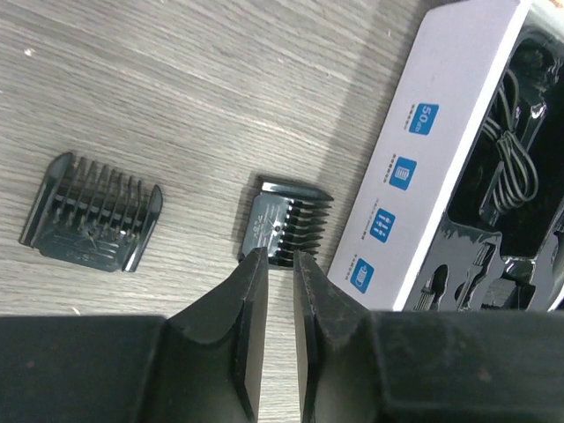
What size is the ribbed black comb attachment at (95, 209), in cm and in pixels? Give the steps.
Real size ≈ 4.4 cm
Edges: (75, 262), (112, 168)
Size in the image = √((112 - 75)² + (262 - 168)²) = 101 px
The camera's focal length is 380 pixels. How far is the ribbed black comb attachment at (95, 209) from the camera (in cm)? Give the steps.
Depth = focal length × real size / size in the image = 380 × 4.4 / 101 = 16.6 cm
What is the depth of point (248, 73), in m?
0.181
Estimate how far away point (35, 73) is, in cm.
14.8
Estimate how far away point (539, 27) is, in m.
0.171
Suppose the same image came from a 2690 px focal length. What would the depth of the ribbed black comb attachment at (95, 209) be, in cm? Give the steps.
Depth = focal length × real size / size in the image = 2690 × 4.4 / 101 = 117.2 cm
